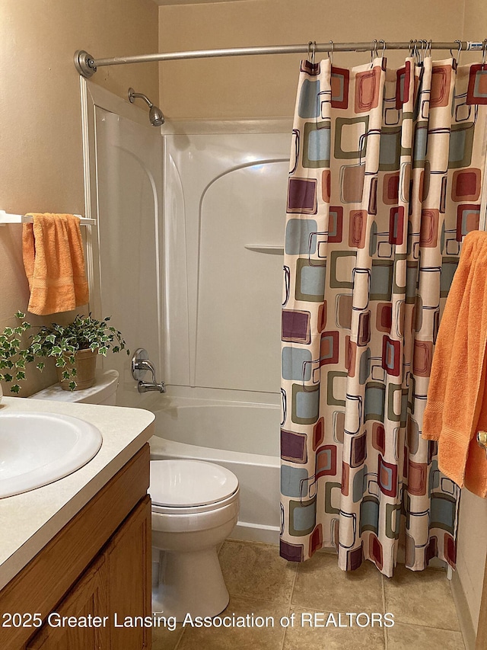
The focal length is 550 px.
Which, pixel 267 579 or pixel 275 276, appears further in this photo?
pixel 275 276

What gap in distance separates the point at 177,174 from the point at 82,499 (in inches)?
90.0

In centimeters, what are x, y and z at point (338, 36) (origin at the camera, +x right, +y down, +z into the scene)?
(48, -144, 278)

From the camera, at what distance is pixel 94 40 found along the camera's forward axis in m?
2.27

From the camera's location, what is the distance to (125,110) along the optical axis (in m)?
2.55

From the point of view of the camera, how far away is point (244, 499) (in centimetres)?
242

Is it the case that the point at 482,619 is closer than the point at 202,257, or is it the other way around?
the point at 482,619

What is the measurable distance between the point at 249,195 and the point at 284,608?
78.5 inches

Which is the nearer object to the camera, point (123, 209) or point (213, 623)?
point (213, 623)

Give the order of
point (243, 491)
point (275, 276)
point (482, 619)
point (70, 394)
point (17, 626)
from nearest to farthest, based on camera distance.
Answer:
point (17, 626) < point (482, 619) < point (70, 394) < point (243, 491) < point (275, 276)

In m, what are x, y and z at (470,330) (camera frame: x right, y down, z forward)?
(0.62, 0.01, 1.50)

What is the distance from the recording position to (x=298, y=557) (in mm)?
2215

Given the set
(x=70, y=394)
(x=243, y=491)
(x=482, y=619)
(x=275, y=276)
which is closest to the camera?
(x=482, y=619)

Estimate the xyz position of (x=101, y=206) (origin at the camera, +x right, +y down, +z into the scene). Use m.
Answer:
(-0.62, -0.51, 2.41)

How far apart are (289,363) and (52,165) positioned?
1.15 m

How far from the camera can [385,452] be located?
2.12m

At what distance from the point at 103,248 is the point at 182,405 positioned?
1.06 meters

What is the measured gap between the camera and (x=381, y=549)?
2.18 meters

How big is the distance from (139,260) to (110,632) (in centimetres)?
191

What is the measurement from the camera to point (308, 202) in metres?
2.02

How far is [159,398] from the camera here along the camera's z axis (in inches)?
124

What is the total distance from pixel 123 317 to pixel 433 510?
163cm

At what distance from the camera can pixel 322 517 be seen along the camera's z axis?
90.3 inches
